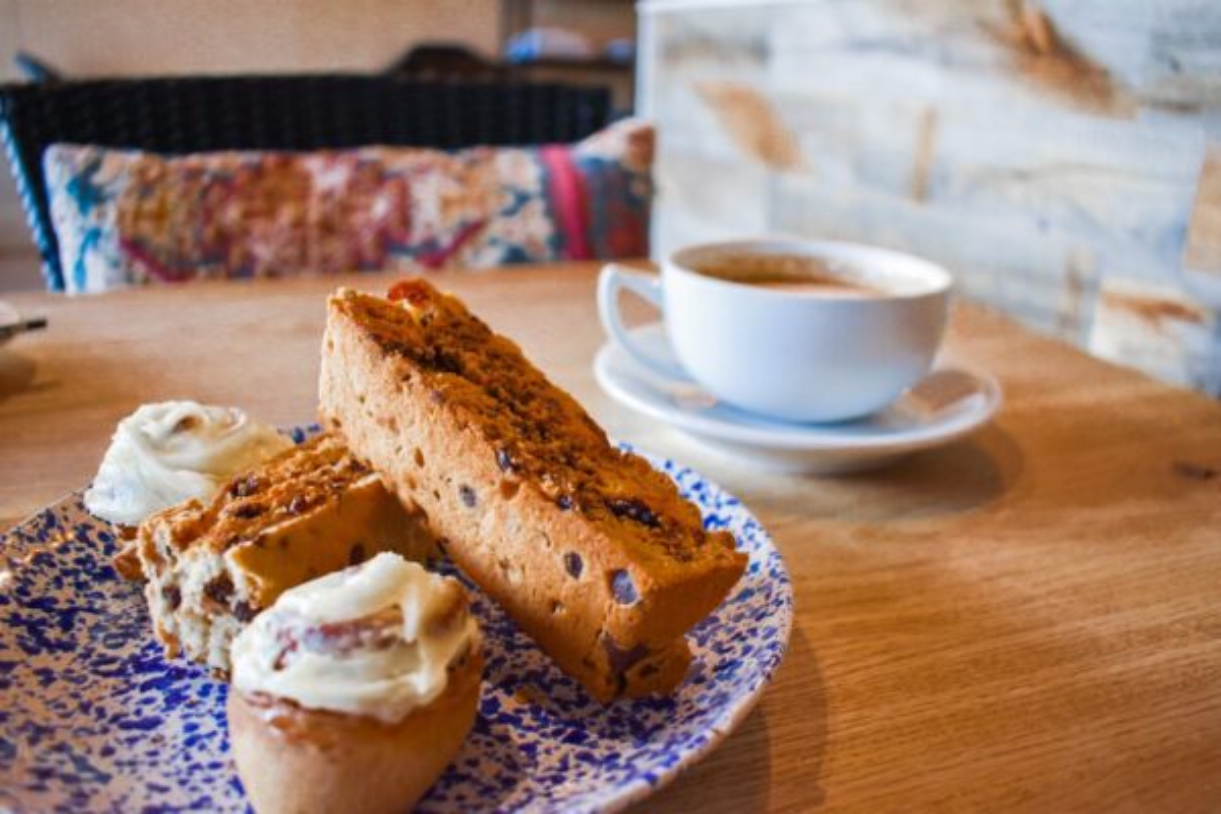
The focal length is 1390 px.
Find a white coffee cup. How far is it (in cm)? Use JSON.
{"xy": [790, 324], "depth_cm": 50.6}
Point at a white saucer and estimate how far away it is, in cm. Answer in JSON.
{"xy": [798, 442], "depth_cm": 49.7}
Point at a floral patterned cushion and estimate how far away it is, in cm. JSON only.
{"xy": [342, 206], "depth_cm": 93.7}
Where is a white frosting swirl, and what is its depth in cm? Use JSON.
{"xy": [359, 640], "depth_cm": 33.5}
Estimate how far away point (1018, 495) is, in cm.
50.9
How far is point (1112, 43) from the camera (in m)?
0.812
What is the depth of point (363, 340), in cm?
41.9
